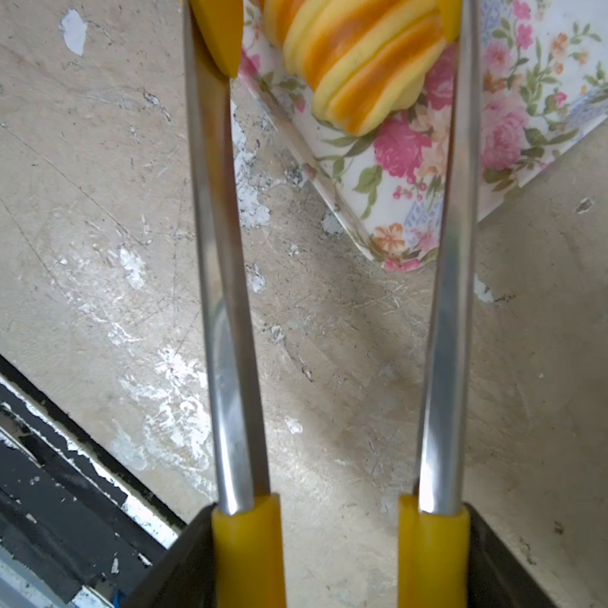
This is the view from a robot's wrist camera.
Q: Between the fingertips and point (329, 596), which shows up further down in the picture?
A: point (329, 596)
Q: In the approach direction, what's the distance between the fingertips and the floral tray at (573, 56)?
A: approx. 14.8 cm
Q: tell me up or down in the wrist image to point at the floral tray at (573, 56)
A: up
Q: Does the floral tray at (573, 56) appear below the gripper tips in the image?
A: no
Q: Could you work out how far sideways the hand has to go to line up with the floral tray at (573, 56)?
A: right by 11.5 cm
